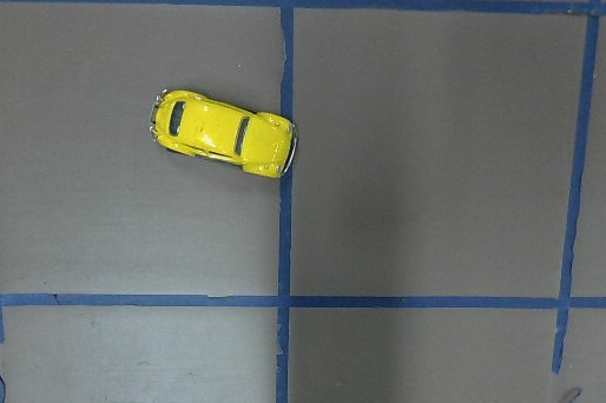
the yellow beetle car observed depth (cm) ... 41.3
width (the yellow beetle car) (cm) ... 4.2
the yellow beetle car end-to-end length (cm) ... 11.3
